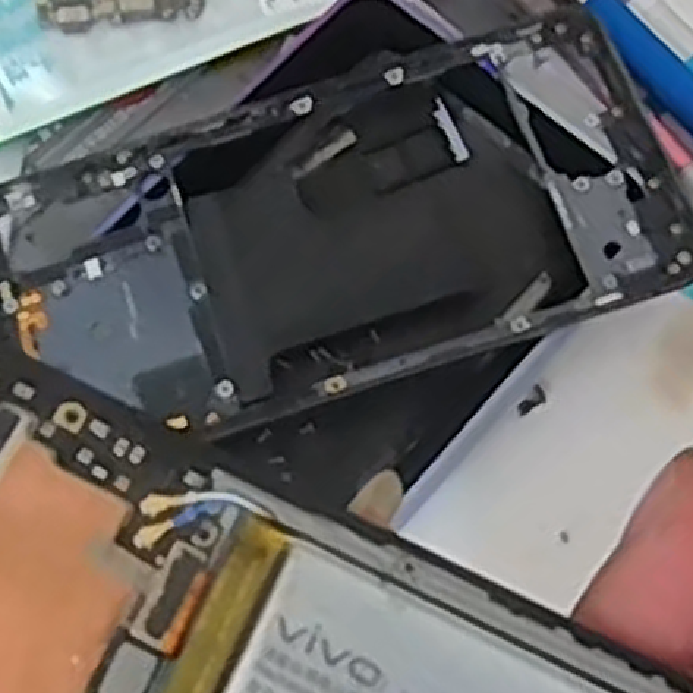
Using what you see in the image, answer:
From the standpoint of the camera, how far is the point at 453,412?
26.1cm

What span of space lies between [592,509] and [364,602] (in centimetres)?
14.1

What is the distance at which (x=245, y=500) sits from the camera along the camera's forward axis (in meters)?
0.139

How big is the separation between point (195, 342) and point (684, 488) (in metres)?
0.138

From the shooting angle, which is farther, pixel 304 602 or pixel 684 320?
pixel 684 320

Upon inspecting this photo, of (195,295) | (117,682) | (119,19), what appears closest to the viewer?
(117,682)

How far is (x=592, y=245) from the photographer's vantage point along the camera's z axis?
0.264m

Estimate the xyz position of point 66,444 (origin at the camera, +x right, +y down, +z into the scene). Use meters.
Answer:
(-0.034, 0.012, 0.140)

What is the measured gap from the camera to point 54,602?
133mm

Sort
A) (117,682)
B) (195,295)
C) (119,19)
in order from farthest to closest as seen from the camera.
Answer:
(119,19), (195,295), (117,682)

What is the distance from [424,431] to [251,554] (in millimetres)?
128

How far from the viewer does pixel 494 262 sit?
27.4 centimetres

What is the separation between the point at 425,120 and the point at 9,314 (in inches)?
4.35

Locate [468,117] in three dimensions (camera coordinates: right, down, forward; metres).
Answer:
(0.030, -0.057, 0.283)

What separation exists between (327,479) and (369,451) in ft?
0.037

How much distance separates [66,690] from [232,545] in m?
0.024

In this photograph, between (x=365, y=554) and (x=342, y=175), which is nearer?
(x=365, y=554)

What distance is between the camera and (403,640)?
135 mm

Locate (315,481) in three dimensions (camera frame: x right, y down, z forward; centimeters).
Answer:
(-0.7, 3.0, 26.1)

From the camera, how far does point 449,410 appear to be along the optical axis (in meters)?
0.261

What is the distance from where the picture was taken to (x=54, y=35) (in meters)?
0.288

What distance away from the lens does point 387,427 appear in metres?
0.264

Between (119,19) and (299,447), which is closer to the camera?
(299,447)
